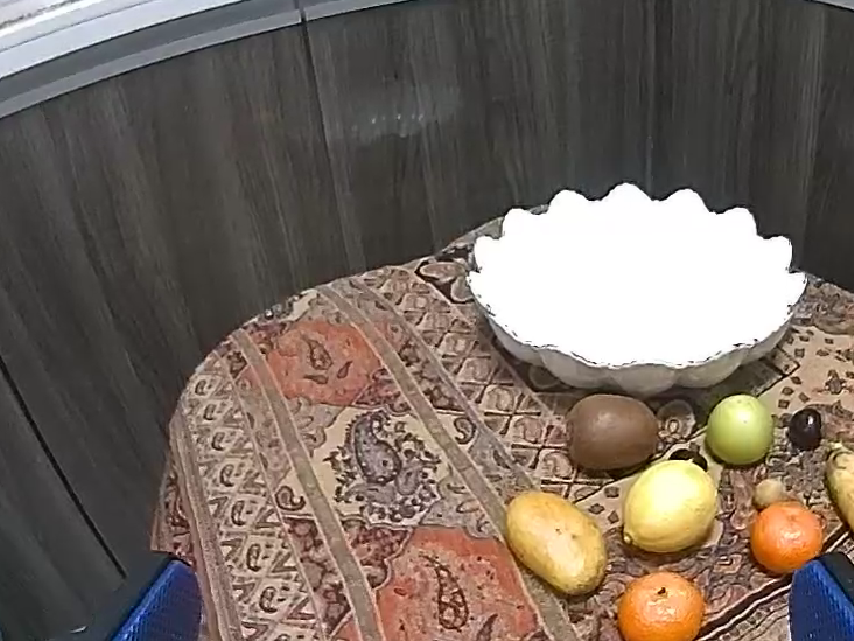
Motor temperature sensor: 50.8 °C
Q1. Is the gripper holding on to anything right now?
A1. No, the gripper's blue fingers are open and nothing is held between them.

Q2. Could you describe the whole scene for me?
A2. A round-edged table is covered with a paisley cloth in beige, brown and rusty orange, with a big white scalloped bowl near the back. In front of the bowl are several pieces of fruit in brown, green, yellow and orange. Dark wood-grain panels stand behind the table, and two blue gripper fingers show at the bottom of the view.

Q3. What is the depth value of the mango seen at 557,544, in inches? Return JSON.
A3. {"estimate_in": 16.1}

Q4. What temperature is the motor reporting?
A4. The motor is reporting 50.8 °C.

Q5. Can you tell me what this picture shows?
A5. It shows a white scalloped bowl and an assortment of fruit on a table covered with a patterned cloth.

